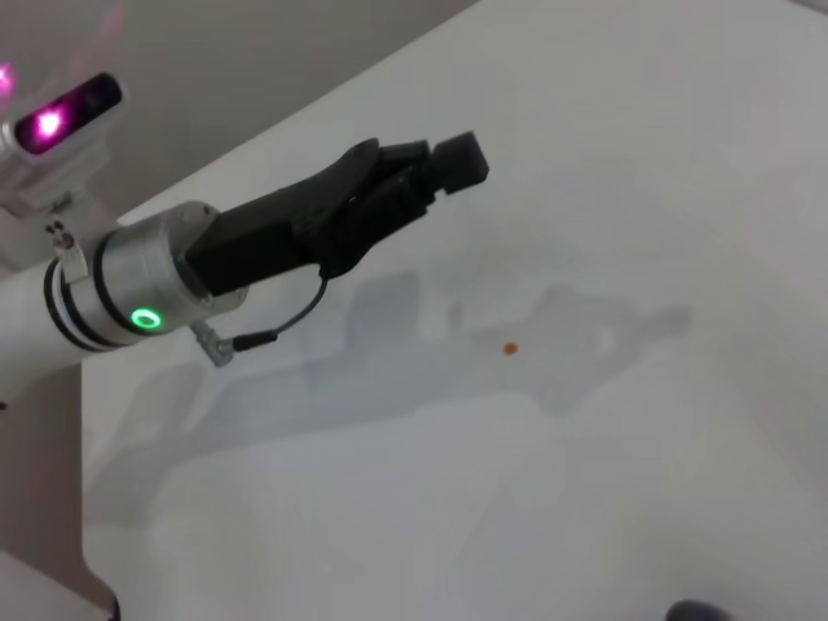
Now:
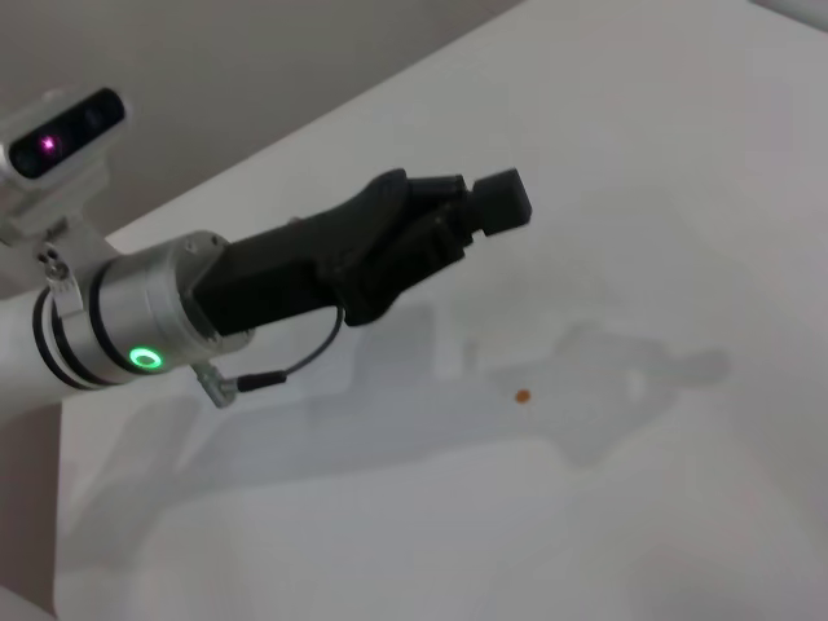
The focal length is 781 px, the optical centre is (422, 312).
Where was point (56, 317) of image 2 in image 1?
[64, 284]
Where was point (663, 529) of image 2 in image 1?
[627, 467]
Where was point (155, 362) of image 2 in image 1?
[155, 323]
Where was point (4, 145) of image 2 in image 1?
[9, 124]
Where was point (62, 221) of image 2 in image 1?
[67, 196]
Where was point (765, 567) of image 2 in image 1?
[719, 497]
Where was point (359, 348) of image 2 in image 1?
[350, 313]
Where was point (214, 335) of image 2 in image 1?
[207, 296]
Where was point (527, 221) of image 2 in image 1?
[484, 180]
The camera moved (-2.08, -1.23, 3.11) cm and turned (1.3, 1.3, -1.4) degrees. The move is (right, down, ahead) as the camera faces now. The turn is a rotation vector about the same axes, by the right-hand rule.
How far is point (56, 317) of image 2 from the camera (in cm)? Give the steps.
In image 1: (64, 284)
Lens distortion: small
Without the rotation = (64, 284) rotated by (-1.3, -1.3, 1.4) degrees = (43, 292)
Disparity in y = 292 − 317 = -25 px
Pixels from centre = 292 − 312 = -20 px
Depth = (focal length × move down − pixels from centre × move ahead) ÷ disparity = (781 × (-1.23) − (-20) × 3.11) ÷ (-25) = (-960.63 − (-62.2)) ÷ (-25) = -898.43 ÷ (-25) = 35.9 cm
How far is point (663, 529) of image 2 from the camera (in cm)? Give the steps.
In image 1: (627, 467)
Lens distortion: small
Without the rotation = (627, 467) rotated by (-1.3, -1.3, 1.4) degrees = (605, 489)
Disparity in x = 605 − 663 = -58 px
Pixels from centre = 605 − 422 = 183 px
Depth = (focal length × move right − pixels from centre × move ahead) ÷ disparity = (781 × (-2.08) − 183 × 3.11) ÷ (-58) = (-1624.48 − 569.13) ÷ (-58) = -2193.61 ÷ (-58) = 37.8 cm
